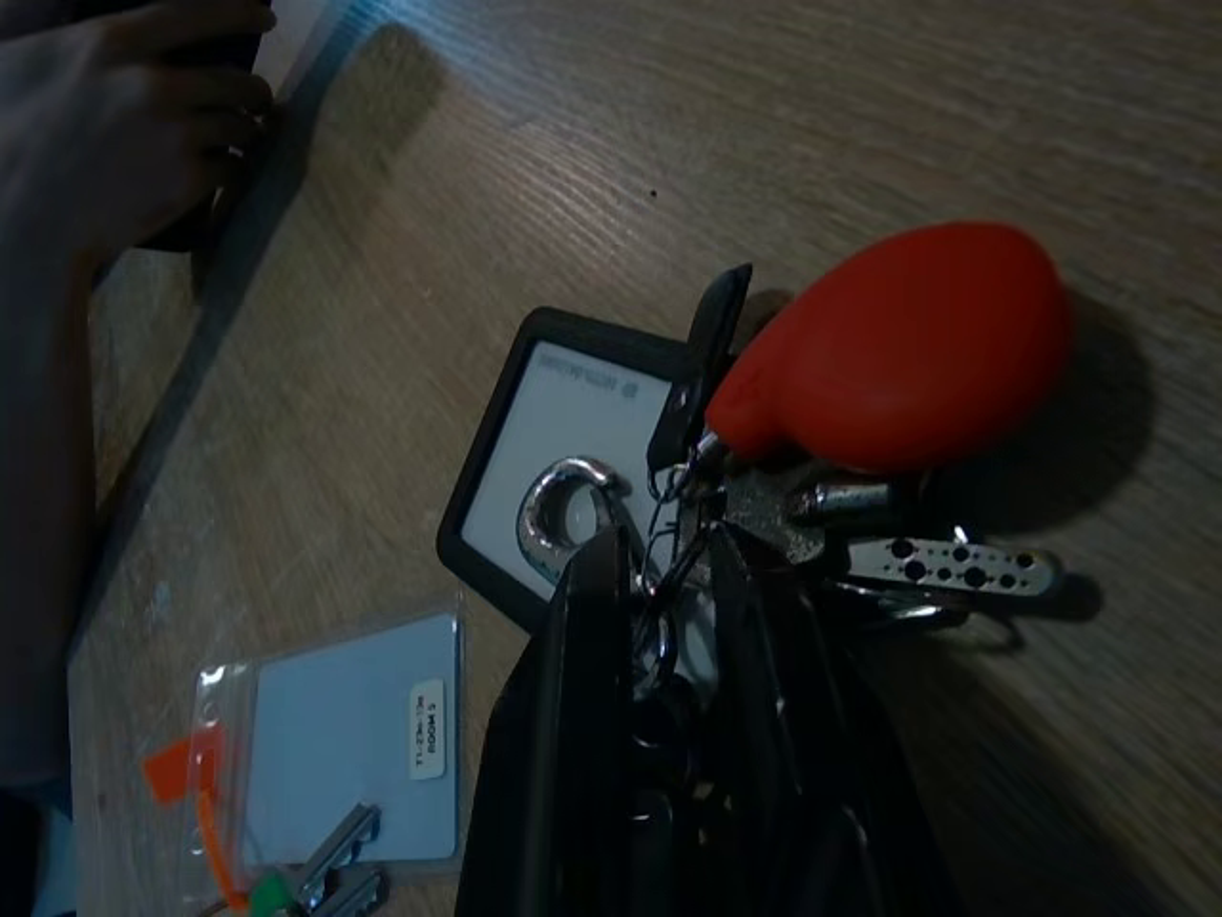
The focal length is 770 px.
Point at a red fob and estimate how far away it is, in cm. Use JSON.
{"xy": [898, 352], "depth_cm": 9.1}
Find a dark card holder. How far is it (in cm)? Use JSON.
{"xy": [554, 447], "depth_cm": 16.5}
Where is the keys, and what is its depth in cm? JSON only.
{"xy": [841, 528], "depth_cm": 10.7}
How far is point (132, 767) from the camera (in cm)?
27.1
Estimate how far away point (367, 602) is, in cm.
20.2
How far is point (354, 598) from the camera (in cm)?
20.7
